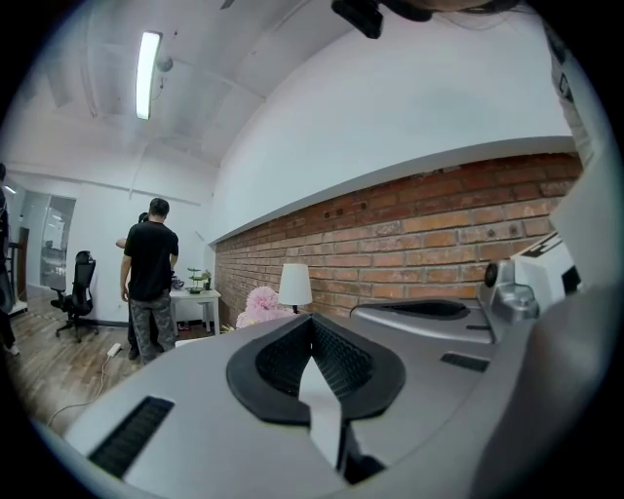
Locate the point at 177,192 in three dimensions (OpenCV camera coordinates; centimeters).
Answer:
(-222.4, -90.3, 187.2)

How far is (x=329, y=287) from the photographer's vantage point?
2.225 ft

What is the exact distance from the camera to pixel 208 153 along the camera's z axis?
85.14 inches

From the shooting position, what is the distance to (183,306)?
1820 millimetres

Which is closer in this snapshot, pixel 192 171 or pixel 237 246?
pixel 237 246

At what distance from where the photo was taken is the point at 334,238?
69.0 cm

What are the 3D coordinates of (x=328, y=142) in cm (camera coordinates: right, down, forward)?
(7.5, -46.9, 58.2)

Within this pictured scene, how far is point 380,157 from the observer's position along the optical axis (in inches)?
16.41

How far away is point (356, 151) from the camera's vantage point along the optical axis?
1.582ft

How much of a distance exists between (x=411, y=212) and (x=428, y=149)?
0.223m

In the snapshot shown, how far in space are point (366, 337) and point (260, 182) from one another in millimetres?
1119

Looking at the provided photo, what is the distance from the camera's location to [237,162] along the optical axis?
1545 millimetres

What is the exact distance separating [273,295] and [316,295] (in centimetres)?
48.7

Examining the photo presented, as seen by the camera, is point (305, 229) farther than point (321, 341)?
Yes

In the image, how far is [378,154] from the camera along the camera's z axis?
0.422 meters

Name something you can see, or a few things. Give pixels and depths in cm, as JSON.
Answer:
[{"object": "flowers", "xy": [260, 301], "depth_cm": 25.4}]

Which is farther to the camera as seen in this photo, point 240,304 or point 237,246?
point 237,246

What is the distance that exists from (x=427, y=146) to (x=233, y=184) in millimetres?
1729
